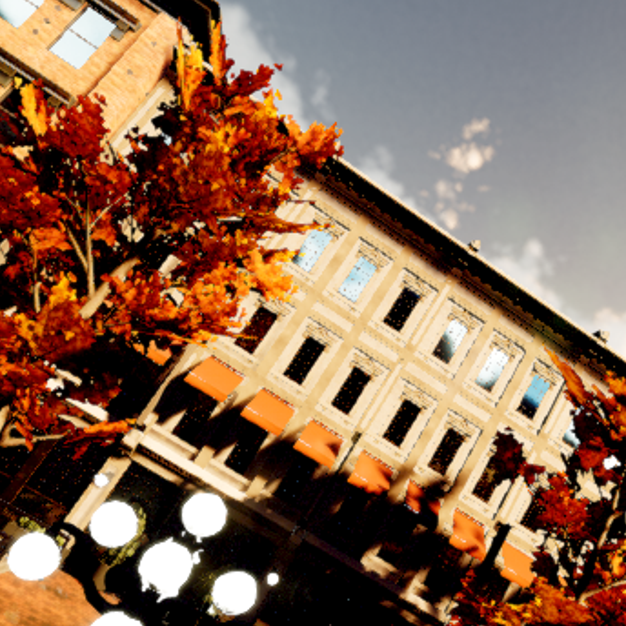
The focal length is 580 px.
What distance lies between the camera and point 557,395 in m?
17.5

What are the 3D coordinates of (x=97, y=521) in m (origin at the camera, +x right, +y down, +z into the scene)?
(-1.15, 1.14, 3.20)

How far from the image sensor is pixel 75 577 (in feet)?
48.4

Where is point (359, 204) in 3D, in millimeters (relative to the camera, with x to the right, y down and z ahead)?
(1543, -3159, 18527)

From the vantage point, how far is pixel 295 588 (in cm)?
1513

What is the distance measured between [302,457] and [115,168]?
29.5 feet

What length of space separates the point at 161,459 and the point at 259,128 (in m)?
9.14

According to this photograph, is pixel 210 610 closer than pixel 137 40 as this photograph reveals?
Yes

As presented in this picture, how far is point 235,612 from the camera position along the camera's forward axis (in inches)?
123

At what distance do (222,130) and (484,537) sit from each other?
12.7 m

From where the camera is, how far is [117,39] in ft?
62.1

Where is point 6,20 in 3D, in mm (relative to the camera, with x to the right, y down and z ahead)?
(-8050, -7619, 18880)

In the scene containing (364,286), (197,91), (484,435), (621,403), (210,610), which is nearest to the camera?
(197,91)

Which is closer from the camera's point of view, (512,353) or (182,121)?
(182,121)

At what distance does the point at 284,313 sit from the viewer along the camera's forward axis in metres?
17.4

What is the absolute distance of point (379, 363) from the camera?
1724cm

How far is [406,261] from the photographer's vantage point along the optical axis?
18.2 metres

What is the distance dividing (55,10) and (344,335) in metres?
11.9

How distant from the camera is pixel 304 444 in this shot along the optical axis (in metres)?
15.3

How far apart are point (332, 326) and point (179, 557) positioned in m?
14.6

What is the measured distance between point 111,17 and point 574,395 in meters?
16.5

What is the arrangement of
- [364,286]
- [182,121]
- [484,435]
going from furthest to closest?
[364,286] > [484,435] > [182,121]
